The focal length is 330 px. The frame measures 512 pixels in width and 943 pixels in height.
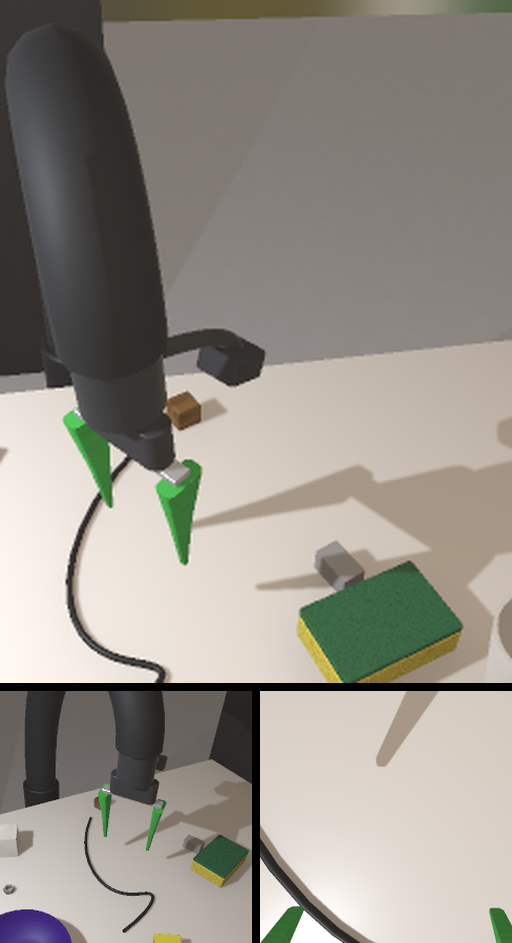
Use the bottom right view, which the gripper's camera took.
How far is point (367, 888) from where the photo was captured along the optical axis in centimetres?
20.9

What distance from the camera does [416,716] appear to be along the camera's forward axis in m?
0.175

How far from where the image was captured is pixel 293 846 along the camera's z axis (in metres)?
0.207

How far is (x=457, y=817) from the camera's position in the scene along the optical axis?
0.187 metres

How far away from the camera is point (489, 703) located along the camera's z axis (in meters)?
0.168

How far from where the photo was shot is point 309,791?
19.6 cm
